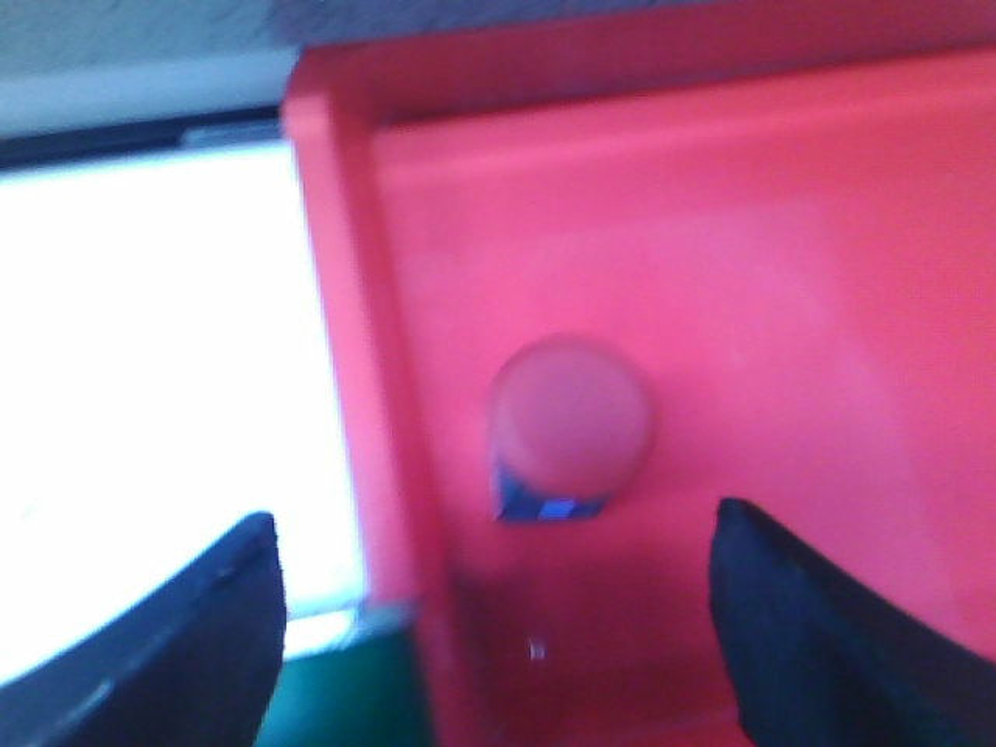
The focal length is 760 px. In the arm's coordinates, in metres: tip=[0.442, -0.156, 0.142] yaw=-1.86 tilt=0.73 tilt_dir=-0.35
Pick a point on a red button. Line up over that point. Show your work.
Red button: pixel (571, 422)
Spot straight below the gripper: (491, 611)
Gap right in the image ≈ 0.016 m
Gap up in the image ≈ 0.035 m
Image right, in the arm's axes = (cos(yaw), sin(yaw)) = (cos(-1.86), sin(-1.86)) = (-0.285, -0.958)
Image up, in the arm's axes = (-sin(yaw), cos(yaw)) = (0.958, -0.285)
Move = gap right * image right + gap up * image up = 0.016 * (-0.285, -0.958) + 0.035 * (0.958, -0.285) = (0.029, -0.025) m
New position = tip + move = (0.442, -0.156) + (0.029, -0.025) = (0.471, -0.181) m
Distance to move = sqrt(0.029^2 + (-0.025)^2) = 0.038 m
Lined up before moving (within 0.02 m)? 0.038 >= 0.02, so no
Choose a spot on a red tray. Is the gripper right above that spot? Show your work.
Red tray: pixel (350, 312)
Spot straight below the gripper: (491, 611)
Gap right in the image ≈ -0.041 m
Gap up in the image ≈ 0.081 m
Image right, in the arm's axes = (cos(yaw), sin(yaw)) = (cos(-1.86), sin(-1.86)) = (-0.285, -0.958)
Image up, in the arm's axes = (-sin(yaw), cos(yaw)) = (0.958, -0.285)
Move = gap right * image right + gap up * image up = -0.041 * (-0.285, -0.958) + 0.081 * (0.958, -0.285) = (0.089, 0.016) m
New position = tip + move = (0.442, -0.156) + (0.089, 0.016) = (0.531, -0.140) m
Distance to move = sqrt(0.089^2 + 0.016^2) = 0.090 m
Lined up (within 0.02 m)? 0.090 >= 0.02, so no
